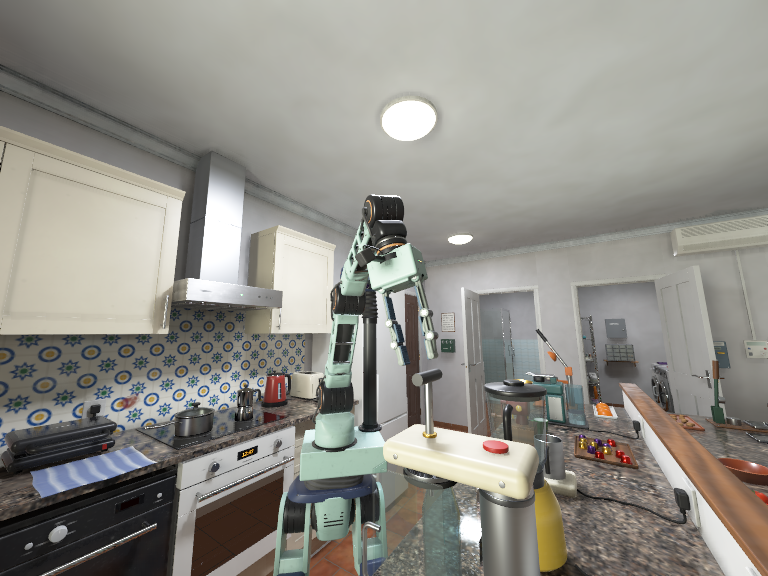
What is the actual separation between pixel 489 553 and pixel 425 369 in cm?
434.6

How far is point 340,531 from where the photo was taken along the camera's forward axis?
36.67 inches

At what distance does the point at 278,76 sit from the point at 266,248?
1.109 meters

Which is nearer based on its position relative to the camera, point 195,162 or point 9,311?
point 9,311

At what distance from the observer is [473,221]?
122.82 inches

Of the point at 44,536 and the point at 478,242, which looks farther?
the point at 478,242

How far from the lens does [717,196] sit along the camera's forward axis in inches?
101.73

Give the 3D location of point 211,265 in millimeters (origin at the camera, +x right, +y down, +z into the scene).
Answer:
(-1081, -141, 1813)

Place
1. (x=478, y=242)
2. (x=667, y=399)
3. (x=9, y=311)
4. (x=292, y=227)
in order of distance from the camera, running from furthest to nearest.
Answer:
1. (x=667, y=399)
2. (x=478, y=242)
3. (x=292, y=227)
4. (x=9, y=311)

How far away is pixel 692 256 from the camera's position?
3.134 m

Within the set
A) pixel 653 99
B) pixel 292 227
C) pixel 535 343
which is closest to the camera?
pixel 653 99

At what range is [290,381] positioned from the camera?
2212mm

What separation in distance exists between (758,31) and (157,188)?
2.741 m

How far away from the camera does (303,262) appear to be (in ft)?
7.483

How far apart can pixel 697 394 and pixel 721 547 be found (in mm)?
3011

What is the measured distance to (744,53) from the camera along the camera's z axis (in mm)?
1253

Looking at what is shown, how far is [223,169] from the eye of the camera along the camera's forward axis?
1935mm

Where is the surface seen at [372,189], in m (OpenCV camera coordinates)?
(-0.096, -0.821, 2.410)

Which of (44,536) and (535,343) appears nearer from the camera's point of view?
(44,536)

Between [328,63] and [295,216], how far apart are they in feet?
5.056

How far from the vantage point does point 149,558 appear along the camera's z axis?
113.6 centimetres

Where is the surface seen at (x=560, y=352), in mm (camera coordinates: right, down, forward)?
(2252, 823, 3691)

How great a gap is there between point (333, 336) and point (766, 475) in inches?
58.34
